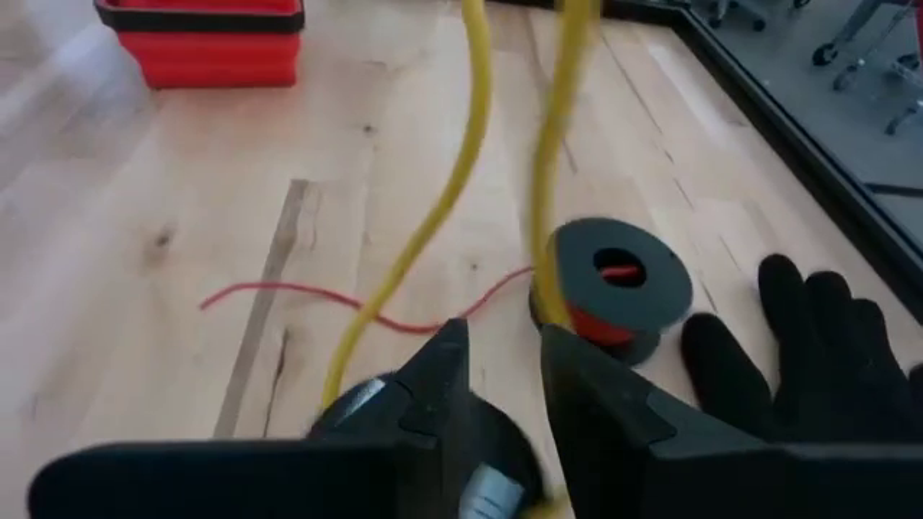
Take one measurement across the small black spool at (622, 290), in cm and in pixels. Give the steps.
True size ≈ 6.4 cm
Opposite edges: (554, 233), (667, 327)
Size in pixels = √((667 - 554)² + (327 - 233)²) = 147 px
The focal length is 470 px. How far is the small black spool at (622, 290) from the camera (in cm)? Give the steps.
Depth = focal length × true size / size in pixels = 470 × 6.4 / 147 = 20.5 cm
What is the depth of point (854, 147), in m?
2.059
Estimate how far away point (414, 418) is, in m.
0.063
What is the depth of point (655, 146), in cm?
35.2
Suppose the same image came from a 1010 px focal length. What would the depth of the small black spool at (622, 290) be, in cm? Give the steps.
Depth = focal length × true size / size in pixels = 1010 × 6.4 / 147 = 44.0 cm
